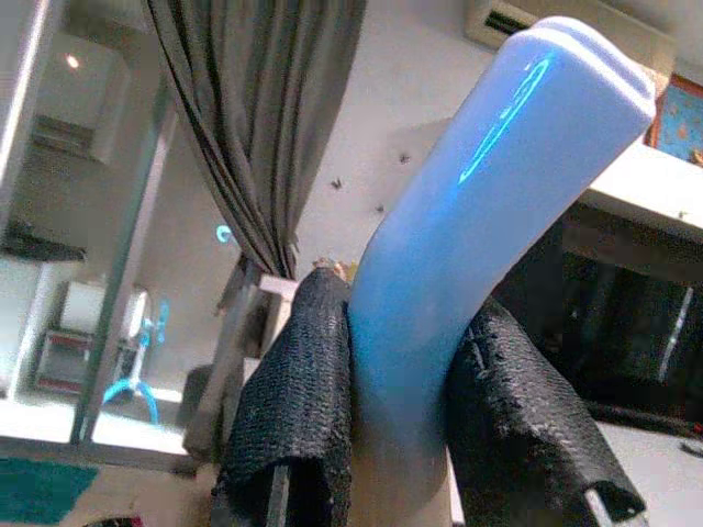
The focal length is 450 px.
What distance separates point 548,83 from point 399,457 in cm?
6.6

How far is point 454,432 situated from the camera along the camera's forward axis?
70 mm

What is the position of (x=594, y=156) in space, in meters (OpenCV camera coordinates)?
(0.037, -0.016, 0.068)

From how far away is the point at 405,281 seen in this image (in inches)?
2.78

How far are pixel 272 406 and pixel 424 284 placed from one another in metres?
0.029

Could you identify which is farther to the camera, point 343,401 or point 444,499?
point 444,499

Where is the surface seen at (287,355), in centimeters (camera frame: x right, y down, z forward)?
(-0.9, 1.4, 6.5)

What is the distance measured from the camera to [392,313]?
0.072m

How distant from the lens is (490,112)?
0.067 metres

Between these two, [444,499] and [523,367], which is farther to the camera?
[444,499]

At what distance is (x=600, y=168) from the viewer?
69 mm

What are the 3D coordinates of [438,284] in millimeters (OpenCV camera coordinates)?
(14, 4, 70)

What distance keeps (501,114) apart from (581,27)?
1.8 cm

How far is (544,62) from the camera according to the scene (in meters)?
0.064

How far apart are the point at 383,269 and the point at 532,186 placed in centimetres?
2.6

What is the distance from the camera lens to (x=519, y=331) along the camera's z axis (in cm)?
7.3

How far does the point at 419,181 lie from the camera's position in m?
0.074

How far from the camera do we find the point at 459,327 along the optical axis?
73mm

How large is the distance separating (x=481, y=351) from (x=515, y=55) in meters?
0.045
